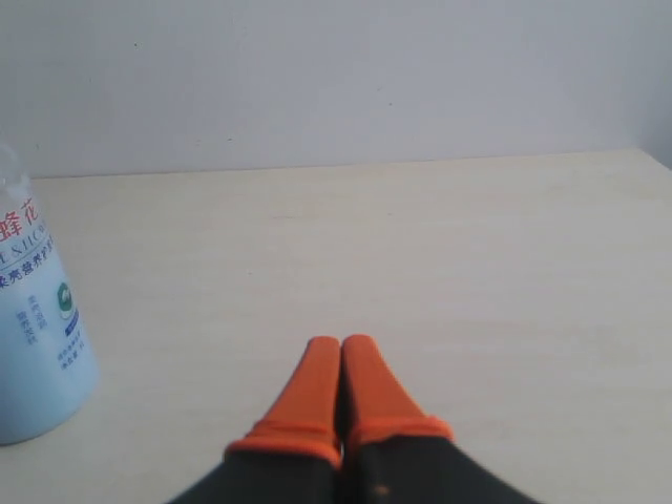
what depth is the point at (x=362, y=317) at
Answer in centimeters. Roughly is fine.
42 cm
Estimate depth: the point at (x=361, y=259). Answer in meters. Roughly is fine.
0.50 m
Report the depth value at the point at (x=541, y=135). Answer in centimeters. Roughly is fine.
68 cm
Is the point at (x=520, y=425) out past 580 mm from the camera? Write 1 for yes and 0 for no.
0
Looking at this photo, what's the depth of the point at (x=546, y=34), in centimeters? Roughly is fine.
61 cm
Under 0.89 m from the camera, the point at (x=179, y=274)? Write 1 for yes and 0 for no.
1
